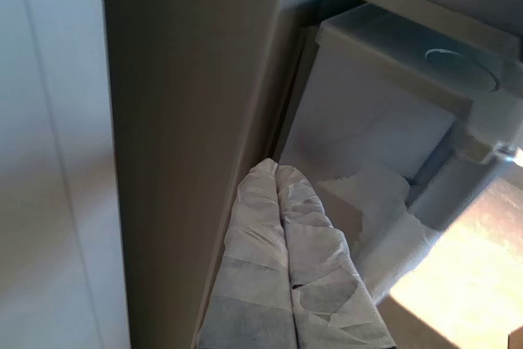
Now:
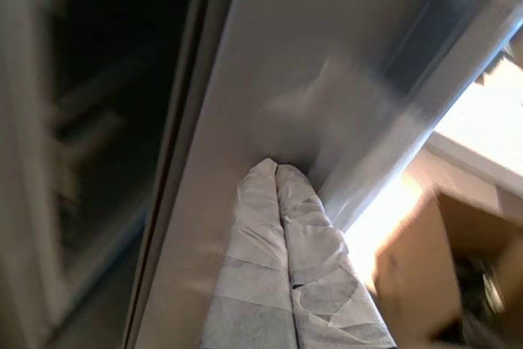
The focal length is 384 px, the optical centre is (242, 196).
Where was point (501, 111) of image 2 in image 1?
out of view
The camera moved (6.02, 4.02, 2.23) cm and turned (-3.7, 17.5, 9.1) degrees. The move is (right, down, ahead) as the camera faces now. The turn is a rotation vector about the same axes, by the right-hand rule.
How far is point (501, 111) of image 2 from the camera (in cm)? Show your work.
Same point in image 1: out of view, so can't triangulate
Depth ≈ 87.4 cm
